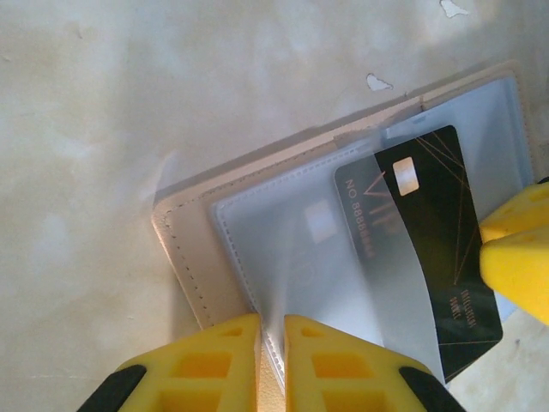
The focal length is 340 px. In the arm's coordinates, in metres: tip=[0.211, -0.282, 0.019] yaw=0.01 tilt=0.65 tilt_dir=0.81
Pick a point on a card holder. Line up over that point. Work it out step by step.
Card holder: pixel (257, 223)
Where the gripper would land: (263, 326)
Gap right in the picture ≈ -0.003 m
Gap up in the picture ≈ 0.030 m
Picture right, in the arm's axes = (cos(yaw), sin(yaw)) = (cos(0.01), sin(0.01)) = (1.000, 0.010)
Picture up, in the arm's axes = (-sin(yaw), cos(yaw)) = (-0.010, 1.000)
Move = gap right × picture right + gap up × picture up = -0.003 × (1.000, 0.010) + 0.030 × (-0.010, 1.000) = (-0.003, 0.030) m
Goal = tip + move = (0.211, -0.282) + (-0.003, 0.030) = (0.208, -0.252) m
Distance to move = √((-0.003)² + 0.030²) = 0.030 m
Already lined up (within 0.02 m)? 0.030 ≥ 0.02, so no
